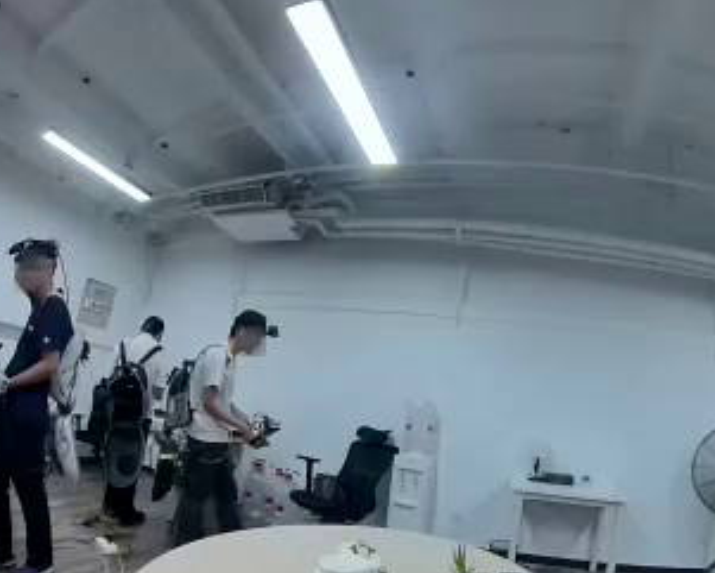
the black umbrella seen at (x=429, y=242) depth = Not in frame
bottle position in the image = (x=352, y=571)
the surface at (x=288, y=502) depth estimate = 2.90 m
